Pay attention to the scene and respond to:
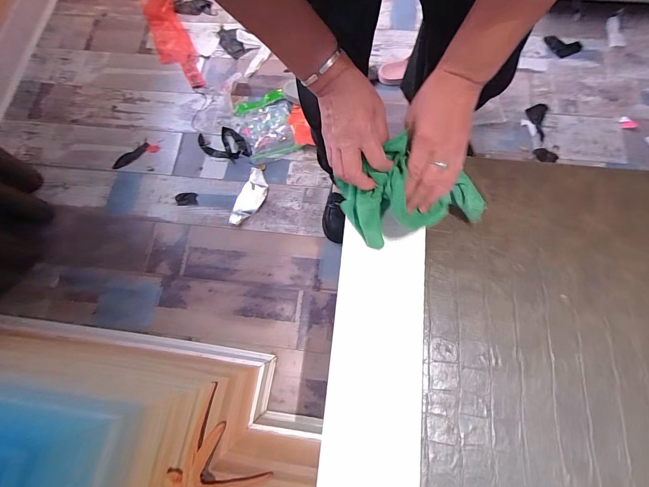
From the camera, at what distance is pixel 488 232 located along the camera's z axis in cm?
45.4

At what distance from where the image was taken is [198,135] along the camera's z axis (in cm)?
106.6

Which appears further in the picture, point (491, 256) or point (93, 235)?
point (93, 235)

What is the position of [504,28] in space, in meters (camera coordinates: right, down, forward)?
(0.164, -0.197, 0.290)

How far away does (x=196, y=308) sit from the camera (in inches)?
35.87

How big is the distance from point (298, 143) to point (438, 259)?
0.742m

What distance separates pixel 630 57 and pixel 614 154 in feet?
1.365

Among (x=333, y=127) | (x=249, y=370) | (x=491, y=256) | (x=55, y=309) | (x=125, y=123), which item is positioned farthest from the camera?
(x=125, y=123)

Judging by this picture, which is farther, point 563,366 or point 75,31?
point 75,31

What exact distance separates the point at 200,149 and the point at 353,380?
928 mm

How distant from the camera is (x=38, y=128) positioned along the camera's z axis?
106.4 centimetres

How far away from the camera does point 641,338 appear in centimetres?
39.5

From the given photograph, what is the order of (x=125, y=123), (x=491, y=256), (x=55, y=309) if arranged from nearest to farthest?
(x=491, y=256)
(x=55, y=309)
(x=125, y=123)

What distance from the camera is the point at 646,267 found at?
0.415 m

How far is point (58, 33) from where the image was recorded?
44.62 inches

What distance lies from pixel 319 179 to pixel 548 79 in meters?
0.868

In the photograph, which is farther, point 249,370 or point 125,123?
point 125,123

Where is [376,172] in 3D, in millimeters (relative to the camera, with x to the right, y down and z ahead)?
(67, -91, 404)

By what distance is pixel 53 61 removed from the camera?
1.099 meters

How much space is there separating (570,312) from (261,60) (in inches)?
46.35

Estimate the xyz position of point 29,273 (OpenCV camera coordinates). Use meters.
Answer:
(-0.870, 0.088, 0.932)

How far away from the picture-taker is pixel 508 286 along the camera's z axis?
0.428 meters

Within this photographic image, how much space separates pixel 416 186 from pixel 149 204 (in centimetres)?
90.1
